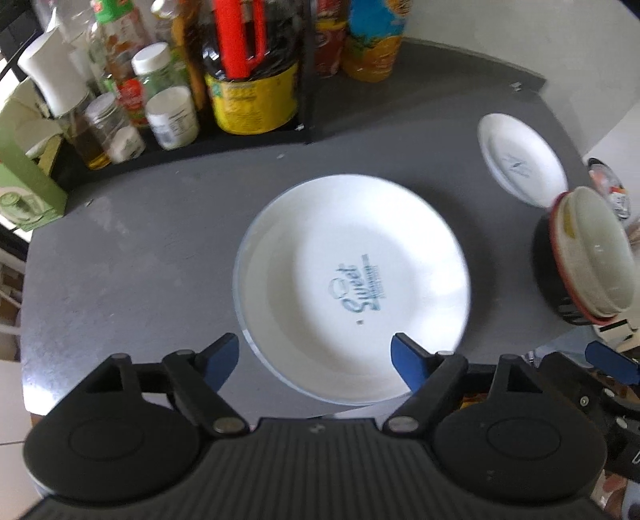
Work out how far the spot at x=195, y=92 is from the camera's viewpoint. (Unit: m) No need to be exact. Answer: roughly 0.28 meters
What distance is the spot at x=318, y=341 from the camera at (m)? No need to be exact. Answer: roughly 0.26 meters
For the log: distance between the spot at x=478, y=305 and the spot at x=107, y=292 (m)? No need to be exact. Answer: roughly 0.40 meters
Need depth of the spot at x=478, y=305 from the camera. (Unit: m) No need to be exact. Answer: roughly 0.29 meters
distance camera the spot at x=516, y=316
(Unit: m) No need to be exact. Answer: roughly 0.29 meters
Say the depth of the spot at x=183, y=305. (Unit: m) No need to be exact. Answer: roughly 0.27 meters
